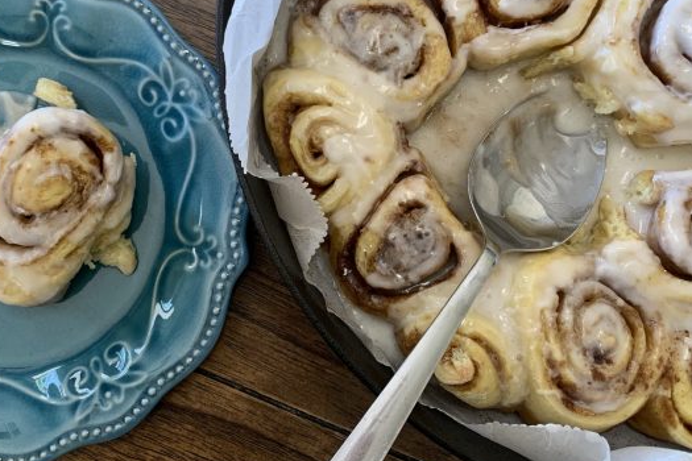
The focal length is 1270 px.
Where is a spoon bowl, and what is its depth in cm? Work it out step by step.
Position in the image: (537, 174)
Endpoints: (500, 252), (574, 100)
Apparent size = sqrt((574 - 500)**2 + (252 - 100)**2) = 169 px
Real size ~ 6.6 cm
Depth = focal length * real size / apparent size = 1270 * 6.6 / 169 = 49.6 cm
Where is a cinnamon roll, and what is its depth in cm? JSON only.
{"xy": [34, 202], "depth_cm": 51.7}
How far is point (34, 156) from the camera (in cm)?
51.7
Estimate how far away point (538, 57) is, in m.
0.505
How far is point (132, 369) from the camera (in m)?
0.525
